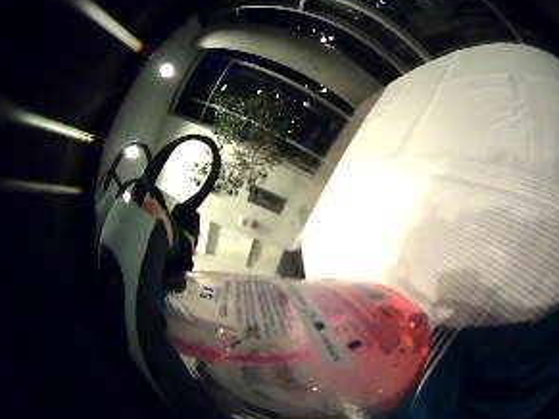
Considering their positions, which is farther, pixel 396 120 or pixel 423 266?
pixel 396 120

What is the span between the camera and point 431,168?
90 mm

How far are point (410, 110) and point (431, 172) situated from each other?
0.116 meters

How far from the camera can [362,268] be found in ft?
0.458

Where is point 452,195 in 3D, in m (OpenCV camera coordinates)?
(0.143, -0.014, 0.064)

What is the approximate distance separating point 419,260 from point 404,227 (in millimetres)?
37

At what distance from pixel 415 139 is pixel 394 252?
0.464 feet

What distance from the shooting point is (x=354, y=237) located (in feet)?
0.541

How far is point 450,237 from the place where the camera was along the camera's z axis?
0.058 m

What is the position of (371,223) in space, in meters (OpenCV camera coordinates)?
(0.106, 0.017, 0.146)

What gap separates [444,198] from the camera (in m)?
0.071

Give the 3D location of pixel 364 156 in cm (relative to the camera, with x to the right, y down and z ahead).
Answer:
(12.4, -8.4, 18.8)

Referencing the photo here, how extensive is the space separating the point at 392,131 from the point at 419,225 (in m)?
0.145

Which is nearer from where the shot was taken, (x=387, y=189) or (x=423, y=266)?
(x=423, y=266)

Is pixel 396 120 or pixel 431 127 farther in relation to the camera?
pixel 396 120

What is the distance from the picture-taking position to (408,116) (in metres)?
0.125

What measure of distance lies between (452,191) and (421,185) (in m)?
0.034

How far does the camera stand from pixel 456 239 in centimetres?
5.3

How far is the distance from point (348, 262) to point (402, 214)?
0.293ft

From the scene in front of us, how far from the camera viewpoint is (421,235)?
3.35 inches

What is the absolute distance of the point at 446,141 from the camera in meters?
0.074
